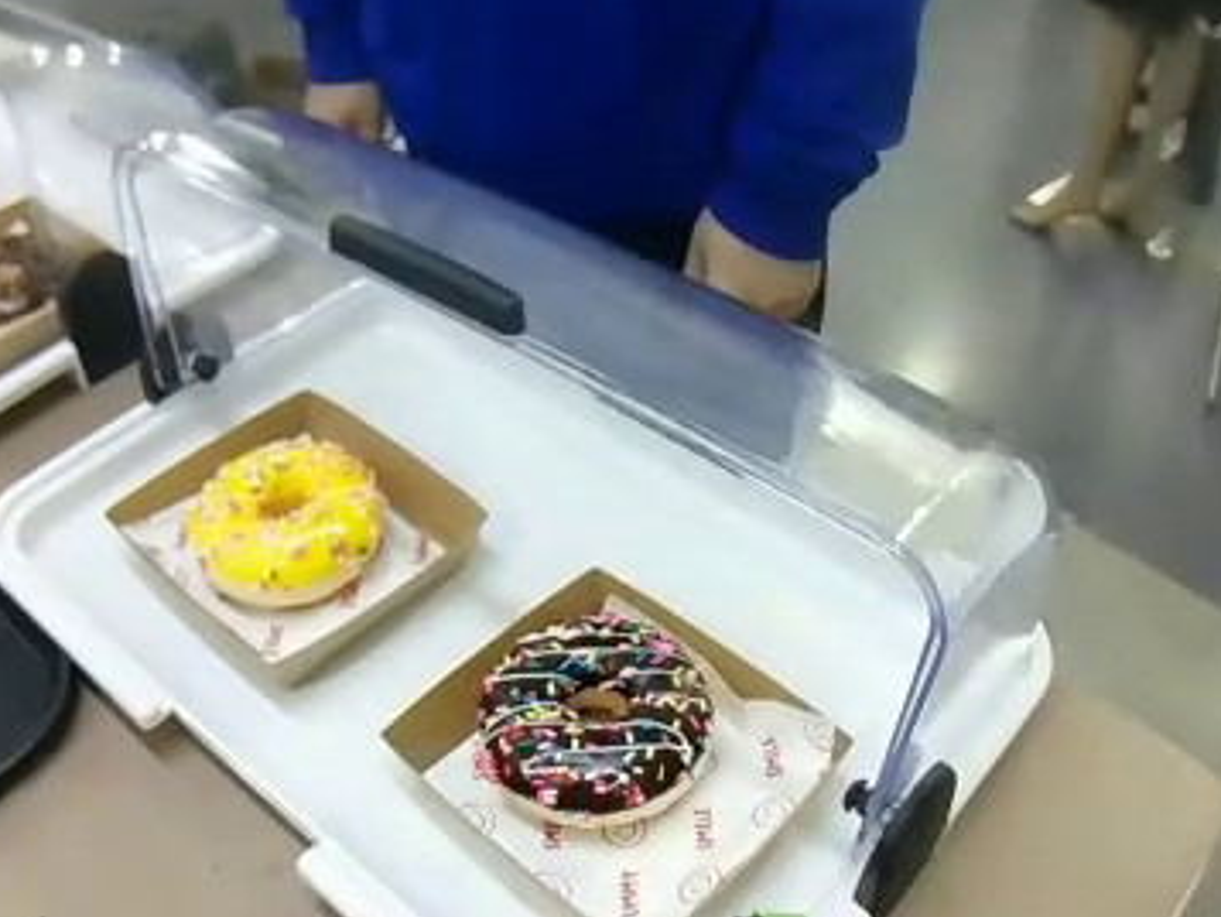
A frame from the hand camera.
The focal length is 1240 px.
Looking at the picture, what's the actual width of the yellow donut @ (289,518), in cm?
8.8 cm

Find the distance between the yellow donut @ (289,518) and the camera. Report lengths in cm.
57.1 cm

